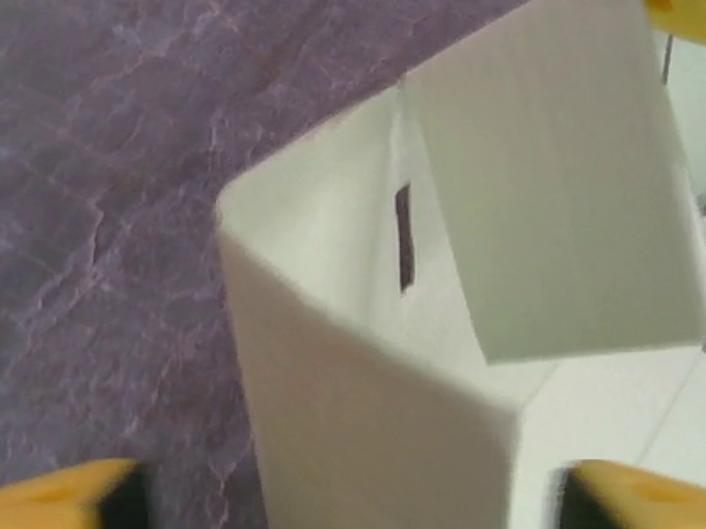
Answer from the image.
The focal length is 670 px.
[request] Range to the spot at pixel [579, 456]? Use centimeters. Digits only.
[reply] 20.4
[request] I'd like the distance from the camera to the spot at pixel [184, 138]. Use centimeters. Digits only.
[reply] 19.9
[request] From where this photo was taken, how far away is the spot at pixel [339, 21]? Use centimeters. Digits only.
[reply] 24.6
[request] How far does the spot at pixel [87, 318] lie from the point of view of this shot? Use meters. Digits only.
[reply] 0.166
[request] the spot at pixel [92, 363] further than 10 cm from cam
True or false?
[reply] true
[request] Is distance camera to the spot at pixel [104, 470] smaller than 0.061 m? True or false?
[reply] false
